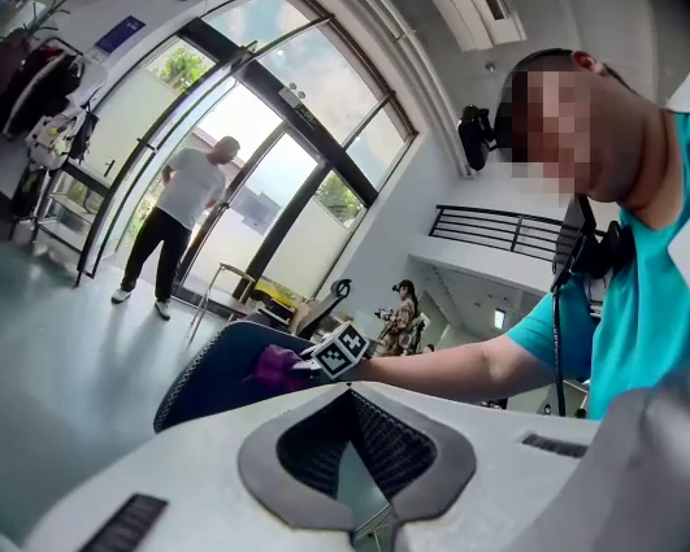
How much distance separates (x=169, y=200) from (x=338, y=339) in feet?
6.099

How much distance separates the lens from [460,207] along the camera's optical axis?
11.586ft

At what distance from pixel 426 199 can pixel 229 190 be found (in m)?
3.415

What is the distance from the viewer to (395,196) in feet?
10.362

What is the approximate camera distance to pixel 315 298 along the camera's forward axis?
3035 mm

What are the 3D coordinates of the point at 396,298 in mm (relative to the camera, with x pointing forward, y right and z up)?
(3832, 1039, -437)

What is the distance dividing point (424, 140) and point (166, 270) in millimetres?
4437

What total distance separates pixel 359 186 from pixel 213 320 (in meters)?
2.786

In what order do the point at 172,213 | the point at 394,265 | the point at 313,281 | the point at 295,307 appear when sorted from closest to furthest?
1. the point at 172,213
2. the point at 295,307
3. the point at 313,281
4. the point at 394,265

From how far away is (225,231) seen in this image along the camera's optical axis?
208.6 centimetres

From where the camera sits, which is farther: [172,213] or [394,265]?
[394,265]

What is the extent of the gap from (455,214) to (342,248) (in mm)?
2451

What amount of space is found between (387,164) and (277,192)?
7.077 ft

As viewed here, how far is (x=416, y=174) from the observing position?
10.927ft

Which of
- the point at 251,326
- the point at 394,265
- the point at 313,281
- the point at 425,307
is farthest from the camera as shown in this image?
the point at 425,307

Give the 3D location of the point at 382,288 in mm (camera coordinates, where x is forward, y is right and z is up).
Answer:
(3515, 684, -233)

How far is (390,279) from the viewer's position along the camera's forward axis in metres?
3.570

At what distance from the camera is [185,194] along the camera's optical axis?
1315 millimetres

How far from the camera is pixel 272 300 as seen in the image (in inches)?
75.89

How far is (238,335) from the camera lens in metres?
0.380

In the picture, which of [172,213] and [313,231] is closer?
[172,213]

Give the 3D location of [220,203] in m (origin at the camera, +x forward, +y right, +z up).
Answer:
(1.925, -1.383, 0.825)

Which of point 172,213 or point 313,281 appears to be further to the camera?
point 313,281
